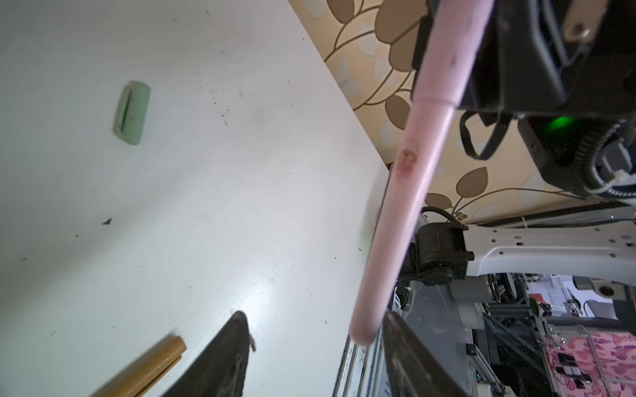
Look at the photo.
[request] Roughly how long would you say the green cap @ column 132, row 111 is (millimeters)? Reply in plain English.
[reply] End to end, the green cap @ column 132, row 111 spans about 58 millimetres.
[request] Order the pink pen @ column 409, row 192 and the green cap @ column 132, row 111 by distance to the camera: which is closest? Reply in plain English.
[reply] Of the green cap @ column 132, row 111 and the pink pen @ column 409, row 192, the one nearer the lens is the pink pen.
